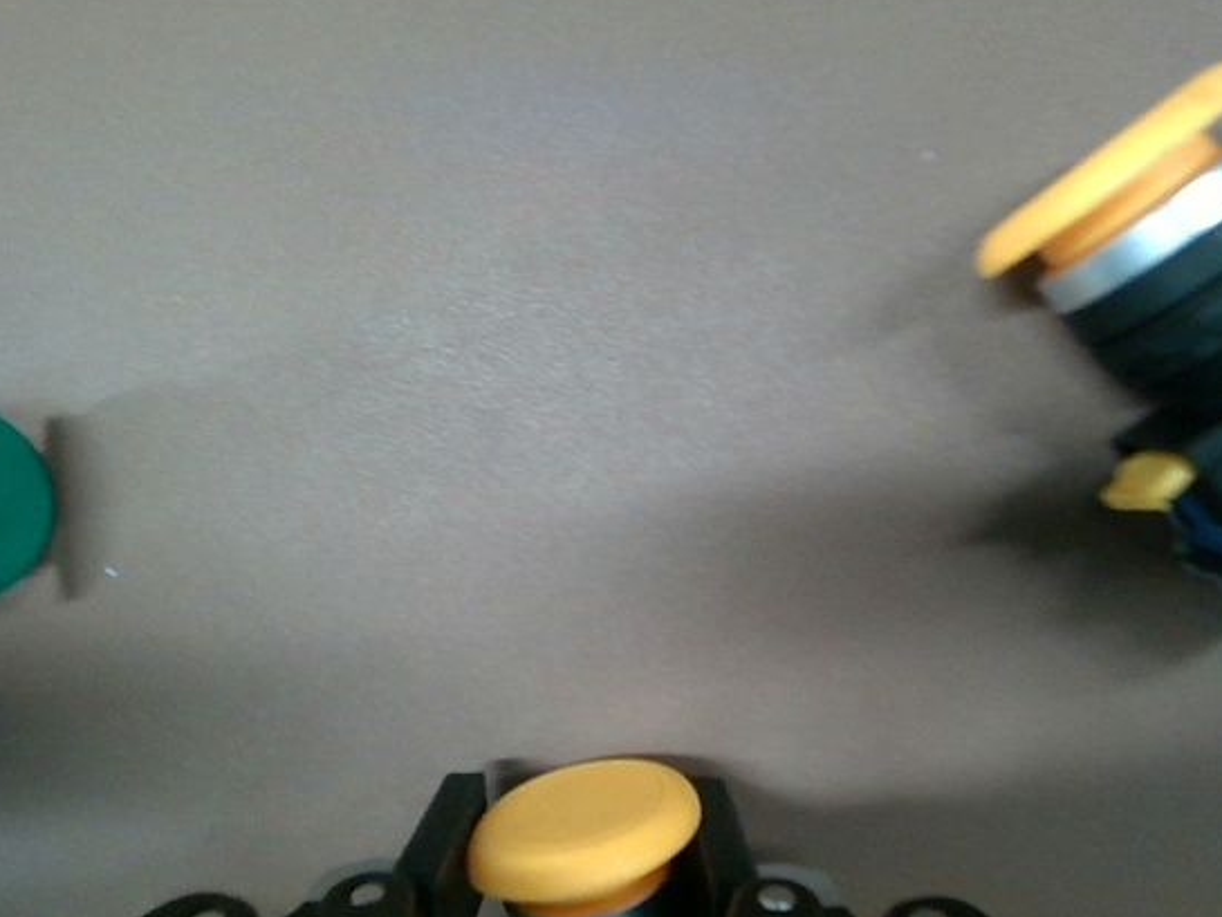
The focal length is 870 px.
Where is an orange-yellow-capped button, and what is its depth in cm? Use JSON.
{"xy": [595, 830], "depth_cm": 13.2}
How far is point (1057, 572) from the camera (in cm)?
14.0
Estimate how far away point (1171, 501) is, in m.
0.12
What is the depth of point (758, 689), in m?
0.15
